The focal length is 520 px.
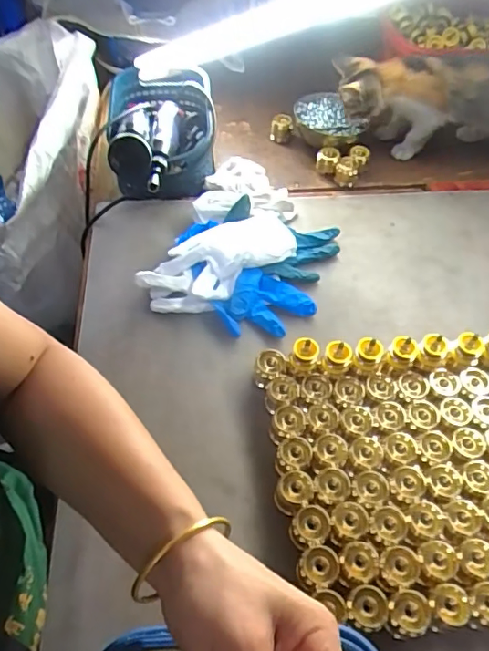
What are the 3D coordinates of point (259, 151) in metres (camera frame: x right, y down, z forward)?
(0.022, -0.258, 0.777)

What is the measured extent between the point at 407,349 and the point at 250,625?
33.9 cm

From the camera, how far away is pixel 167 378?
1.770ft

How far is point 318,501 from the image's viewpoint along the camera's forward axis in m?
0.441

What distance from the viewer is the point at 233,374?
21.02 inches

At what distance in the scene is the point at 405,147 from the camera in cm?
75.9

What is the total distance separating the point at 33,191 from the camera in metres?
0.609

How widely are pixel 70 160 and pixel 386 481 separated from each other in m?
0.561

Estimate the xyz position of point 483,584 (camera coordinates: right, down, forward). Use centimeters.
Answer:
(18.7, 20.3, 40.9)

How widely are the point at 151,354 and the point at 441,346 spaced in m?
0.294

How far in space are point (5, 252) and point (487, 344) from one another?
1.781 ft

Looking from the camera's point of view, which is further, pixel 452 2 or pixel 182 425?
pixel 452 2

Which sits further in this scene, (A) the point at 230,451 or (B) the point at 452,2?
(B) the point at 452,2

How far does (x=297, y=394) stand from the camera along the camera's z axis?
0.503m

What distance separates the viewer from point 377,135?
2.474 ft

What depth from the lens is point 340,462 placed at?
0.460 metres

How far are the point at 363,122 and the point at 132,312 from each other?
0.427m

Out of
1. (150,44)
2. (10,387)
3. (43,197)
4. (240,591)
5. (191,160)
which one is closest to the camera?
(240,591)

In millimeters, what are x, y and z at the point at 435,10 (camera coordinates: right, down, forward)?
(297, -490, 813)

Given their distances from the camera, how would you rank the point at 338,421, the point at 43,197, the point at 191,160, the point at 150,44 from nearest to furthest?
the point at 338,421 < the point at 43,197 < the point at 191,160 < the point at 150,44

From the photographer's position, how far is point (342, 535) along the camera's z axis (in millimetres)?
426

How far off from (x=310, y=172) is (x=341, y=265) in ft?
0.596

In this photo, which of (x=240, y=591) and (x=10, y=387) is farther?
(x=10, y=387)
